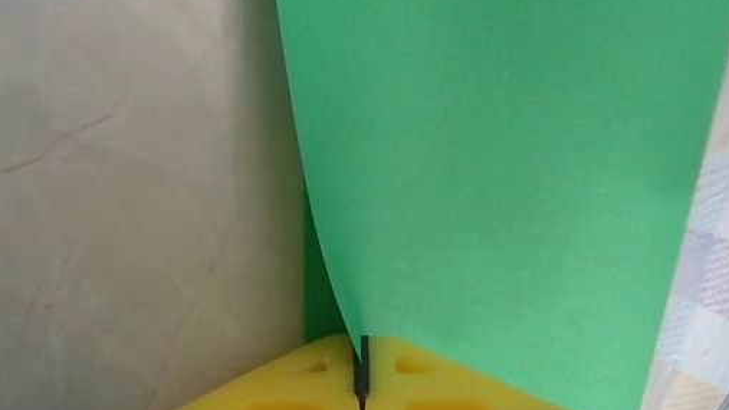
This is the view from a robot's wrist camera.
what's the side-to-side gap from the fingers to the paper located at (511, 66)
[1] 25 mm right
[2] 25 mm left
1
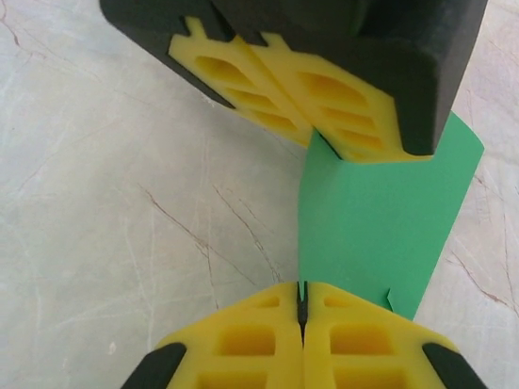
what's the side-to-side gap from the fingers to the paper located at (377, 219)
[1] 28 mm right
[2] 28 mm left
1
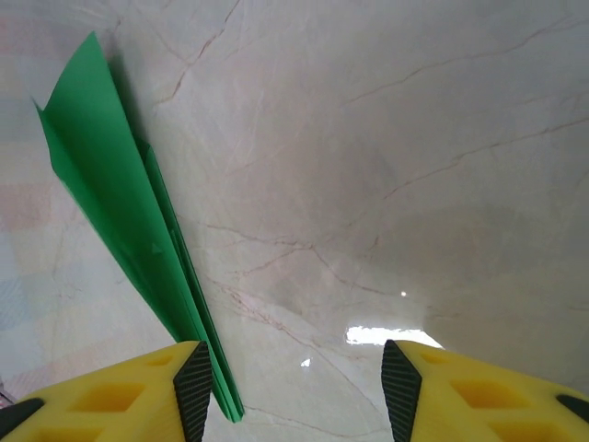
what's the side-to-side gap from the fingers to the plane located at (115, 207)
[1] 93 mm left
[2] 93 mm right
1
